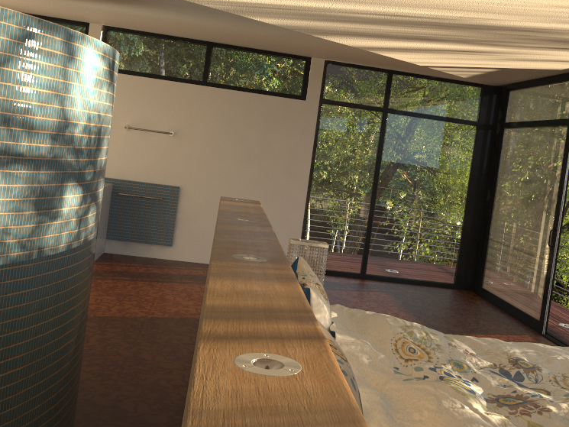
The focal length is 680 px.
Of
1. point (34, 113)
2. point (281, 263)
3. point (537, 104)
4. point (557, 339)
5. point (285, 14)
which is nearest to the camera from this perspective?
point (34, 113)

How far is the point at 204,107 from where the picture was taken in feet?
24.7

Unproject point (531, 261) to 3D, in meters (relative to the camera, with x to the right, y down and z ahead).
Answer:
(2.46, 0.48, 6.62)

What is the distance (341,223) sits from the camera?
7916 millimetres

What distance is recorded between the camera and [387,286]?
7.76 metres

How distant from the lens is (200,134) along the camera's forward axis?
7.57 meters

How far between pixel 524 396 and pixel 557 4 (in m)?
1.67

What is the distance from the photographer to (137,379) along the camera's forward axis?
3.97 metres

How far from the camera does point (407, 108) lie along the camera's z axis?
7833 mm

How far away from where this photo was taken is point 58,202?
2468 millimetres

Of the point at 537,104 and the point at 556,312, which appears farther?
the point at 556,312

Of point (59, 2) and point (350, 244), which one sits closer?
point (59, 2)

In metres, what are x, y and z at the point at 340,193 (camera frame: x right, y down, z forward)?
(0.65, -0.23, 7.88)

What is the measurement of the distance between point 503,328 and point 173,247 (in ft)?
11.9

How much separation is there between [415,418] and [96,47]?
1742mm

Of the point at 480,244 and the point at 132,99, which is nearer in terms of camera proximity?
the point at 132,99

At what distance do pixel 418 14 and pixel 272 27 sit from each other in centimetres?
83

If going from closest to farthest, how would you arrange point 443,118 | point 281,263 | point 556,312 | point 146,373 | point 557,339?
point 281,263 → point 146,373 → point 557,339 → point 556,312 → point 443,118

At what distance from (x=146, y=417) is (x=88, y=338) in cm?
128

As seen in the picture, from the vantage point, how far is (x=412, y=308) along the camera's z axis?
6744 mm

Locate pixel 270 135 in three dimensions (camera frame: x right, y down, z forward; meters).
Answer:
(-0.15, -0.88, 7.64)

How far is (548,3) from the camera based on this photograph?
2.83 metres

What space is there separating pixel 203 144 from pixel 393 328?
16.4ft
